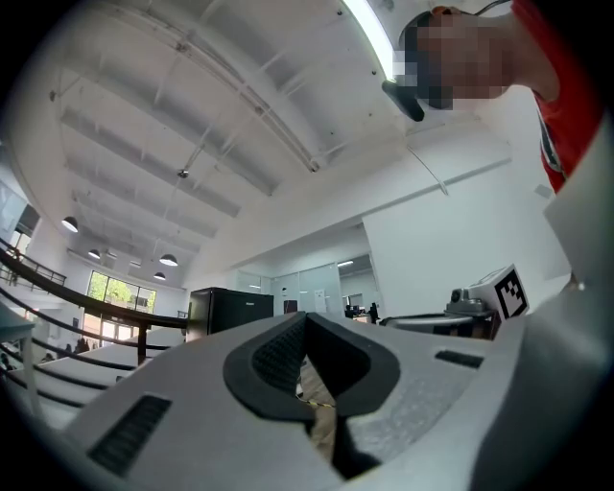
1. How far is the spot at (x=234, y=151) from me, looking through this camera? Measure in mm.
2373 millimeters.
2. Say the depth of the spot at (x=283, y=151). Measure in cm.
250.8 centimeters.
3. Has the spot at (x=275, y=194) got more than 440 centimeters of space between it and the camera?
No.
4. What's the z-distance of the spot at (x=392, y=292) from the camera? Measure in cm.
137.6 centimeters.
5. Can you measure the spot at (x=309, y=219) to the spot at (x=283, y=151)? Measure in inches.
57.0 inches.
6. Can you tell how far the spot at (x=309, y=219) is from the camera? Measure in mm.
2430 millimeters.
